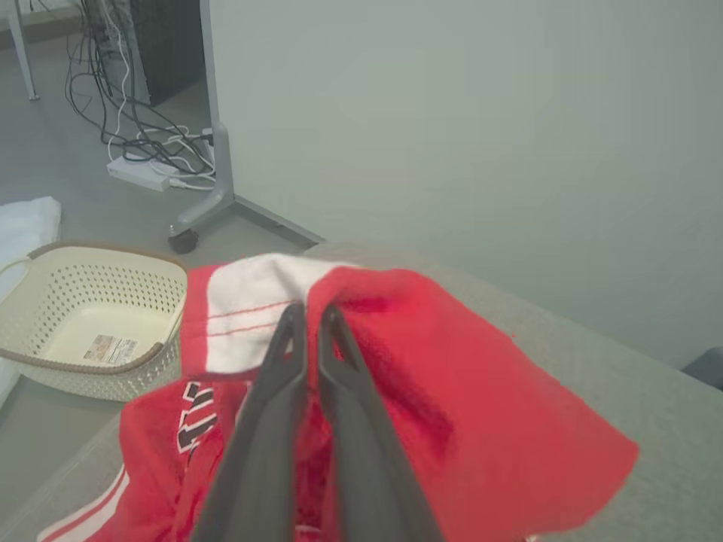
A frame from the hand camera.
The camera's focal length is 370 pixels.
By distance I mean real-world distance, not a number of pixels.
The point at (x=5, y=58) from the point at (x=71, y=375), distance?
I'd say 1.984 m.

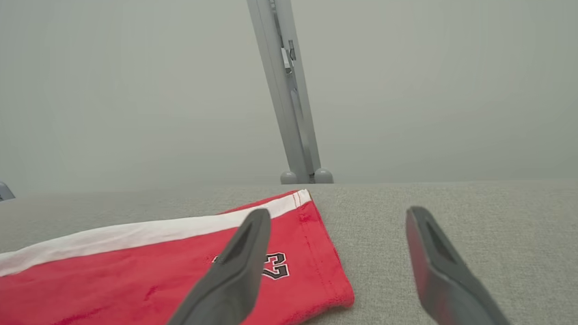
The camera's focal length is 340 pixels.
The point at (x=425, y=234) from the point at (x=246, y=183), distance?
I'd say 0.726 m.

